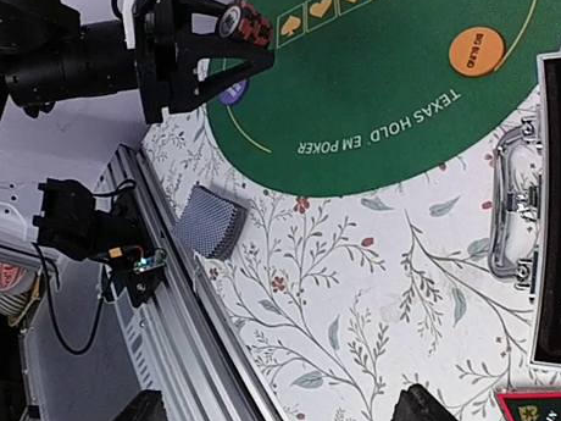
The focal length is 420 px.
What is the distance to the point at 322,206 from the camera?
369mm

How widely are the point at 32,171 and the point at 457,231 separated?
2.227ft

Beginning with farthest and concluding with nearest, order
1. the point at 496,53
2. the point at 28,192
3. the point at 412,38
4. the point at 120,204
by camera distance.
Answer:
the point at 120,204 → the point at 28,192 → the point at 412,38 → the point at 496,53

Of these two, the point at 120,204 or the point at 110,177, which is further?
the point at 110,177

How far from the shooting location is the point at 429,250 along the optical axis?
291 millimetres

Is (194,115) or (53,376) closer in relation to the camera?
(194,115)

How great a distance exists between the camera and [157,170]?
0.58m

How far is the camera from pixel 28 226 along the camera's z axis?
0.42 metres

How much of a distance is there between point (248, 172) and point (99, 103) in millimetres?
355

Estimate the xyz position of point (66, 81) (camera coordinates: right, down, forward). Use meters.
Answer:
(-0.157, -0.094, 0.268)

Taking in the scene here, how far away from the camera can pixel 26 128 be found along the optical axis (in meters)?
0.60

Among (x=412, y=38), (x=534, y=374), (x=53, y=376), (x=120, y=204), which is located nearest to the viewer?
(x=534, y=374)

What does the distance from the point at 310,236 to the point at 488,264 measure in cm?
15.9

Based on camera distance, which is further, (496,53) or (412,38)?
(412,38)

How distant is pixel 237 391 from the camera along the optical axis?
37.3 cm

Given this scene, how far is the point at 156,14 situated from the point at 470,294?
293 mm

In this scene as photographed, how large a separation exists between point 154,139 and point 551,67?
1.784 feet

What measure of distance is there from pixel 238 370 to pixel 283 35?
14.94 inches

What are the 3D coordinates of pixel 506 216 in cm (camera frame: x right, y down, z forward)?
(15.5, 0.5, 25.8)

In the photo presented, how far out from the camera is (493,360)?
9.35 inches

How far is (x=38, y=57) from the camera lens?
0.26 m

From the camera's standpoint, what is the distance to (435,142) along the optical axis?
309mm

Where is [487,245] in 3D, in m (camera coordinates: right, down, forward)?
(0.143, 0.025, 0.263)
